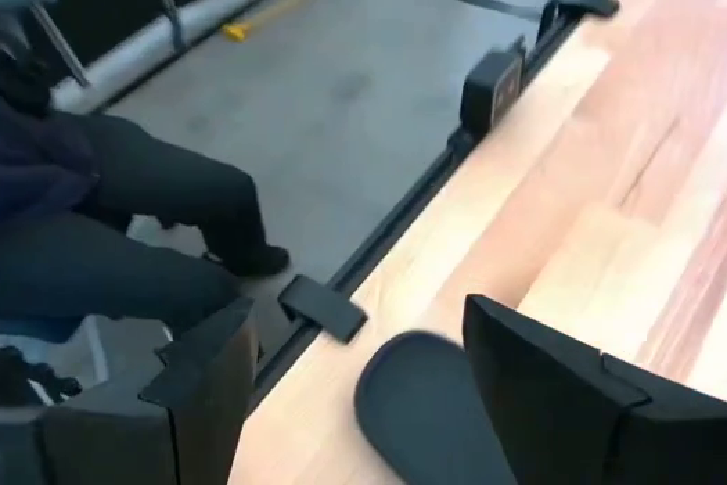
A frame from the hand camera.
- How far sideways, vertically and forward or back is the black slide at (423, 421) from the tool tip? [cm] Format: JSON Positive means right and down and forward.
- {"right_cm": 4.4, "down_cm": 11.2, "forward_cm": 8.5}
